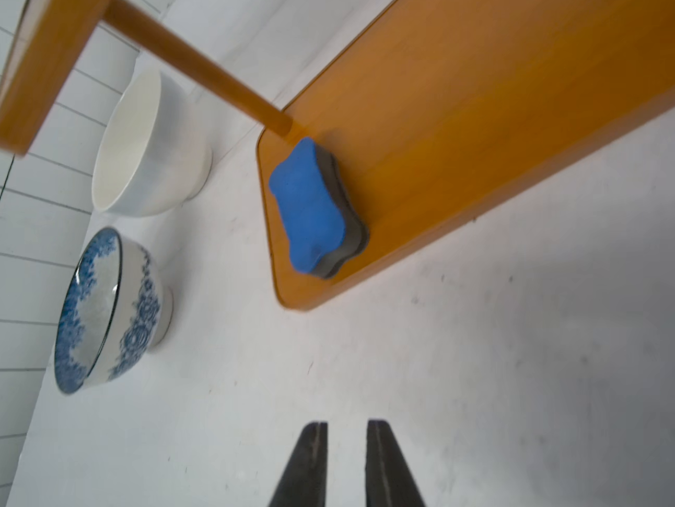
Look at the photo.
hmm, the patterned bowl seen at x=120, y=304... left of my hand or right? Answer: left
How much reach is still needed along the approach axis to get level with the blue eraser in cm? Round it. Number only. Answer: 9
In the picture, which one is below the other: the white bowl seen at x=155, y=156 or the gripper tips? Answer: The gripper tips.
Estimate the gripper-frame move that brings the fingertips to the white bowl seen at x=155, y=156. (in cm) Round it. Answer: left: 14, up: 2 and forward: 19
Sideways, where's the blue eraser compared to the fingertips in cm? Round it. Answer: left: 1
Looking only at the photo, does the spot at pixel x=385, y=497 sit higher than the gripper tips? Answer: No.
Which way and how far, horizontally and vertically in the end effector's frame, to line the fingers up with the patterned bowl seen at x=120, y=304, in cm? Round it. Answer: left: 16 and down: 6
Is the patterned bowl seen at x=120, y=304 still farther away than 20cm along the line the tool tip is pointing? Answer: No.
